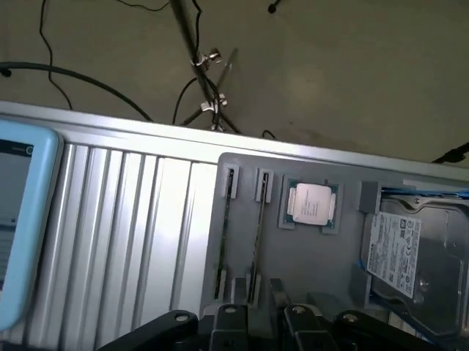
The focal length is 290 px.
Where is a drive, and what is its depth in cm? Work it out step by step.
Pixel: (401, 248)
Endpoints: (413, 326), (416, 197)
Apparent span = √((416 − 413)² + (326 − 197)²) = 129 px
Physical span ≈ 10.0 cm
Depth = focal length × physical span ÷ apparent span = 290 × 10.0 ÷ 129 = 22.5 cm
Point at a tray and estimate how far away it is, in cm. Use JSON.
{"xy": [323, 278], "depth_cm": 31.6}
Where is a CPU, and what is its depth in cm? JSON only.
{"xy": [312, 204], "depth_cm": 30.4}
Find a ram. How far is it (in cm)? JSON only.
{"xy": [257, 233], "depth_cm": 31.4}
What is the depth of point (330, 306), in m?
0.29
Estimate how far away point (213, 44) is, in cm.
117.7
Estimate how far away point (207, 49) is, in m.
1.18
